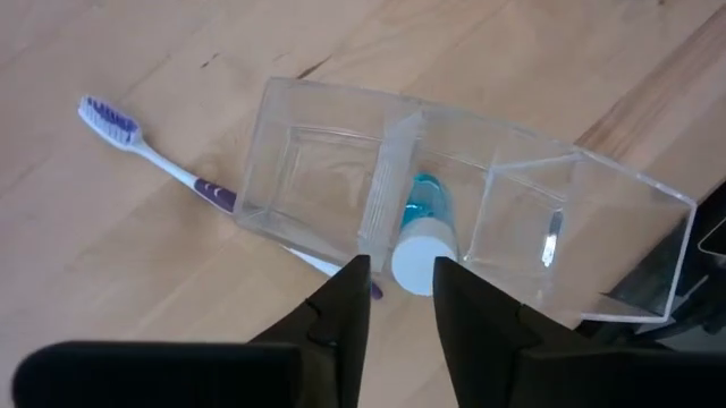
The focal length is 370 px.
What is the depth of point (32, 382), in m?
0.04
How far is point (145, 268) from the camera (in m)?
0.20
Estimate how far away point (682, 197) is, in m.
0.24
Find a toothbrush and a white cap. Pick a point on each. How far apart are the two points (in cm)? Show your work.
Toothbrush: at (115, 125), depth ≈ 17.8 cm
White cap: at (427, 238), depth ≈ 11.7 cm
Offset across the image ≈ 15.1 cm
Depth offset = 17.8 - 11.7 = 6.1 cm
Total distance = sqrt(offset across the image^2 + depth offset^2) = sqrt(15.1^2 + 6.1^2) = 16.3 cm
